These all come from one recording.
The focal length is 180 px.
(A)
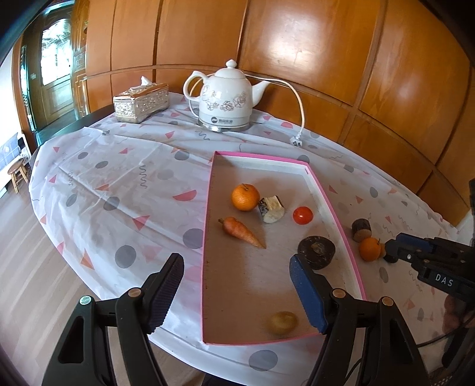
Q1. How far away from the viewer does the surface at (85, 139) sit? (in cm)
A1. 37.7 centimetres.

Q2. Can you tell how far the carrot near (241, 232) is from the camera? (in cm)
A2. 22.2 centimetres.

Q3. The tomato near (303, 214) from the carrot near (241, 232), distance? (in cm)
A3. 9.6 centimetres.

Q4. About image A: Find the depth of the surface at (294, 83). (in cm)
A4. 44.1 centimetres.

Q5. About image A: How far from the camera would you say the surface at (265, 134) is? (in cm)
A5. 47.6 centimetres.

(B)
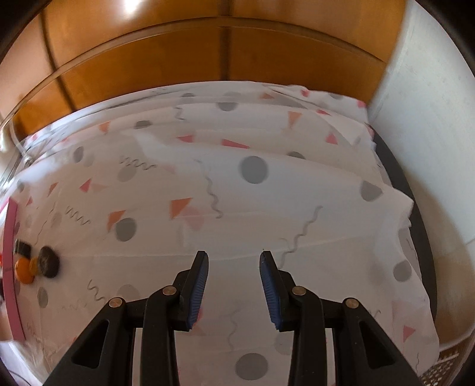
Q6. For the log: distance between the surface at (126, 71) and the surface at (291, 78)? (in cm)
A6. 34.5 centimetres.

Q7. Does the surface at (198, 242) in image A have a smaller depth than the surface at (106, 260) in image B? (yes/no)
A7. No.

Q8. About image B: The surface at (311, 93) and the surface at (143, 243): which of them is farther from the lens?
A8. The surface at (311, 93).

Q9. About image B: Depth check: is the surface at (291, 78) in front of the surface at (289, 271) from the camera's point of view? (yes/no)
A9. No.

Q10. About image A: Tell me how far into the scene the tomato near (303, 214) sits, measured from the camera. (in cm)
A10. 24.9 centimetres.

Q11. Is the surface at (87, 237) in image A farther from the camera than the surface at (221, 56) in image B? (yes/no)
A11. No.

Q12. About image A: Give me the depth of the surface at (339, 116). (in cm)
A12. 43.9 centimetres.

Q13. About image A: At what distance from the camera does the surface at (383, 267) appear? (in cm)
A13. 23.4 centimetres.

